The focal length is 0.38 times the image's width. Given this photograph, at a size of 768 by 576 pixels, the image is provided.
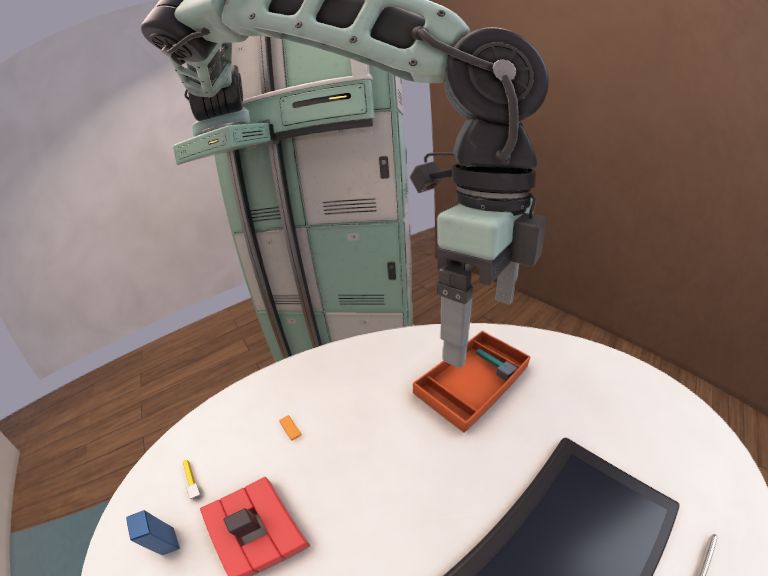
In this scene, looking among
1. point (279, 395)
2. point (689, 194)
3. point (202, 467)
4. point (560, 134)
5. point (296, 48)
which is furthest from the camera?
point (560, 134)

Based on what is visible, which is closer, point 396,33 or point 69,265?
point 396,33

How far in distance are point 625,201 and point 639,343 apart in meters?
0.82

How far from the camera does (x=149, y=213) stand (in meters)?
1.61

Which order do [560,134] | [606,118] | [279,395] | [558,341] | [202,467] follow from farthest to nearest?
1. [560,134]
2. [606,118]
3. [558,341]
4. [279,395]
5. [202,467]

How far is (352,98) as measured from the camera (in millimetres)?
572

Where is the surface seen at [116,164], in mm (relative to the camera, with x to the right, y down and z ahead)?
(-1852, -855, 1306)

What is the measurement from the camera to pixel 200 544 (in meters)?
0.18

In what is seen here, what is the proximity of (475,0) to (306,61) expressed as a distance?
1.54 m

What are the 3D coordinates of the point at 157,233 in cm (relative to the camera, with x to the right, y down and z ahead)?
(-167.1, -40.2, 169.8)

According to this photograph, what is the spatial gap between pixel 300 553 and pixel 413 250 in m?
2.51

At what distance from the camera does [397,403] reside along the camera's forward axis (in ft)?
1.17

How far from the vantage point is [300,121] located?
608 millimetres

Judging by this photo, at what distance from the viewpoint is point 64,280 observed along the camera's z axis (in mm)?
1247

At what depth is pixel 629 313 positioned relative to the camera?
1.26m

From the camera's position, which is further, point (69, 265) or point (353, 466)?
point (69, 265)

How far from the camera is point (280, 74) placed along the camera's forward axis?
1.955 ft

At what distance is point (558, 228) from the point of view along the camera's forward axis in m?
1.49

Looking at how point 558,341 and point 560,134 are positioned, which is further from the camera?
point 560,134

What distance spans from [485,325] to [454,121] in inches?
69.59

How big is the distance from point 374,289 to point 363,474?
2.162 feet

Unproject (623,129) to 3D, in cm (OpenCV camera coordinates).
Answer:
(117.3, -77.6, 95.2)

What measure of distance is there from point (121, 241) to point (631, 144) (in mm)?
3186
